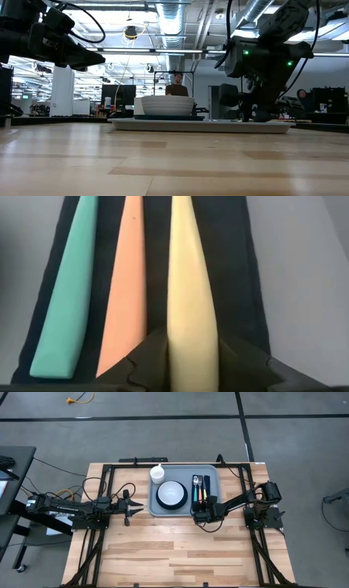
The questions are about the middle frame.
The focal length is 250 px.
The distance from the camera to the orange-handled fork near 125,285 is 11.3 cm.
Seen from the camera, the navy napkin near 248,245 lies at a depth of 12.5 cm.
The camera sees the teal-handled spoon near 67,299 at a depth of 11.3 cm.
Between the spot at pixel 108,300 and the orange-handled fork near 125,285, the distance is 1.0 cm.
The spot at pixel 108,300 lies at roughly 11.2 cm from the camera.
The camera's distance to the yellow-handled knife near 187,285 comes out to 10.0 cm.
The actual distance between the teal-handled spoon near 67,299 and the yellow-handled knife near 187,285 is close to 5.8 cm.
